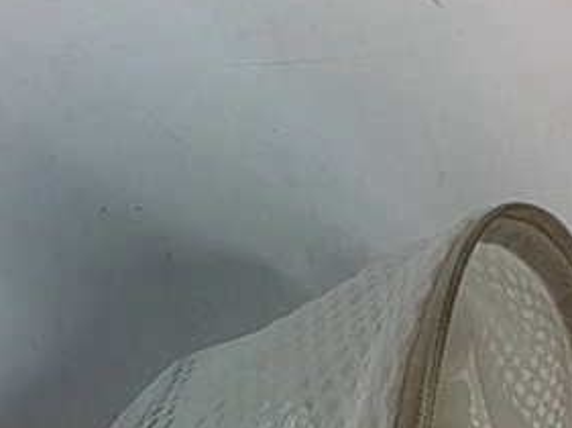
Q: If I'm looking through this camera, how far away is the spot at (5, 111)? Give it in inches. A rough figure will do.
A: Close to 10 inches.
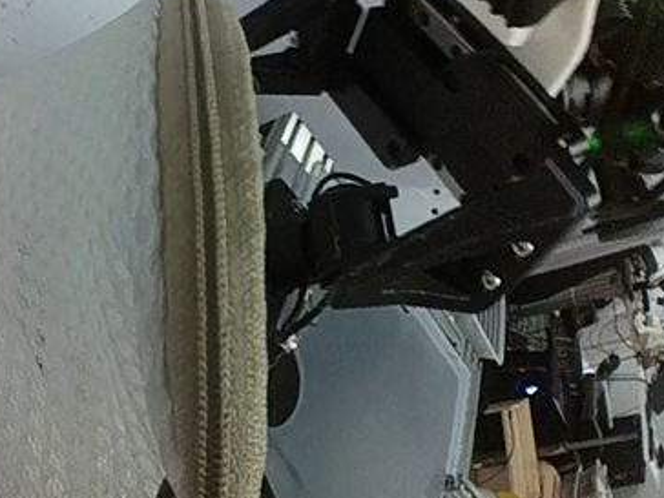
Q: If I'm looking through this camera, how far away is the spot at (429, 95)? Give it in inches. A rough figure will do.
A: Close to 9 inches.
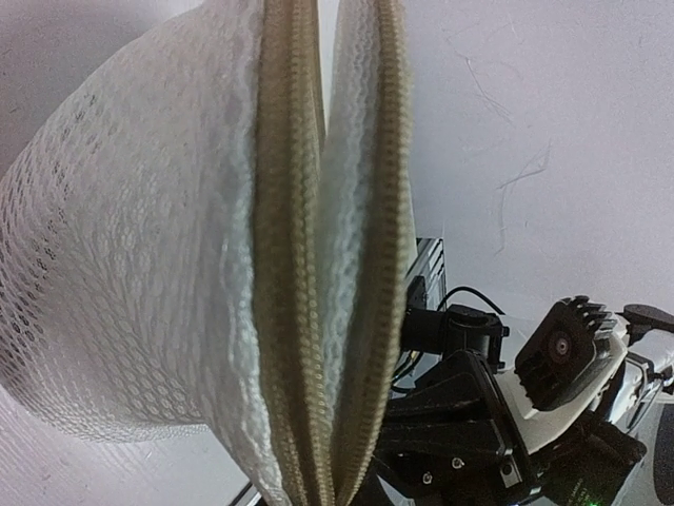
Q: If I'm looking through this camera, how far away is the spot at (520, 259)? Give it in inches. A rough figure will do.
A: Close to 22 inches.
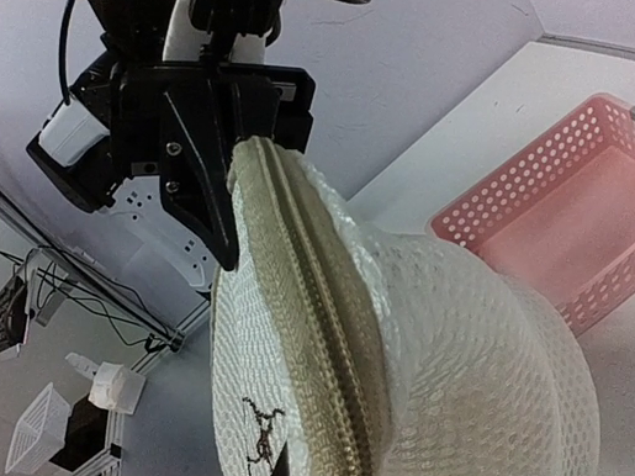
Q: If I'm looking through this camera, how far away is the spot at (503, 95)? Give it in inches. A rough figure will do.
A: Close to 27 inches.
